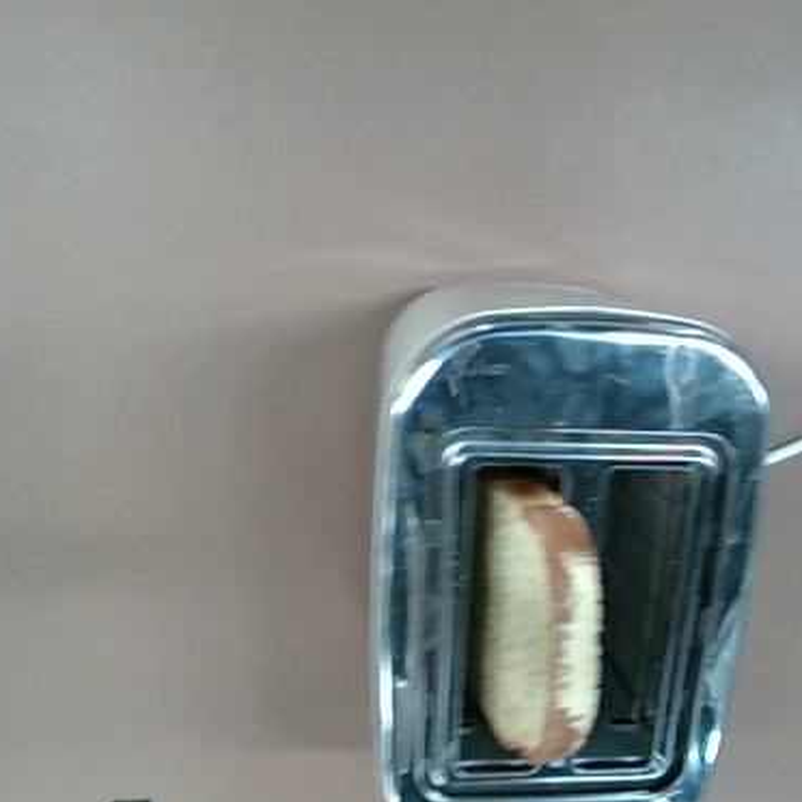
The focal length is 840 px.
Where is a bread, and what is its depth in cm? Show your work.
Position in the image: (540, 621)
Endpoints: (533, 764), (542, 479)
Size in pixels = sqrt((542 - 533)^2 + (764 - 479)^2) = 285 px
True size: about 11.0 cm
Depth = focal length * true size / size in pixels = 840 * 11.0 / 285 = 32.4 cm
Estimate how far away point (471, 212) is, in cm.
45.3
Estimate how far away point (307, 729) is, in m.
0.547
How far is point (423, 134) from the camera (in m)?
0.437
